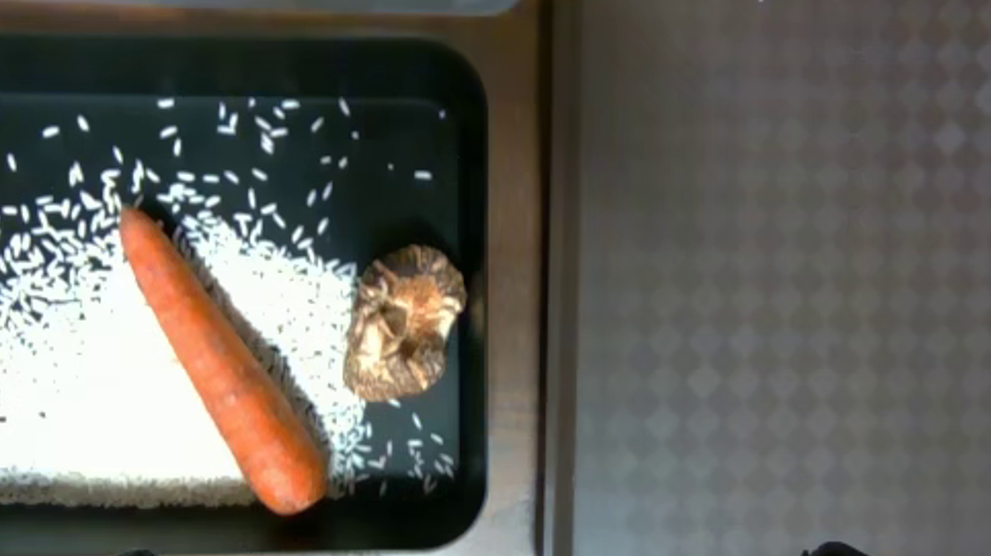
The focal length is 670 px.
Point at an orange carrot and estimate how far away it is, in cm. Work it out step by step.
Position in the image: (267, 438)
Edges: (131, 210), (308, 506)
Span in pixels = √((308 - 131)² + (506 - 210)²) = 345 px
Real span ≈ 13.4 cm
Depth = focal length · real span / span in pixels = 670 · 13.4 / 345 = 26.0 cm
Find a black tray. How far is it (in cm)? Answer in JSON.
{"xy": [409, 74], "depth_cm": 26.5}
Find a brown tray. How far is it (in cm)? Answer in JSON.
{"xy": [842, 245], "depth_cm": 28.7}
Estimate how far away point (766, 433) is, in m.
0.290
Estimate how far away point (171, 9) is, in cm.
26.6
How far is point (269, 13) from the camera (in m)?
0.269
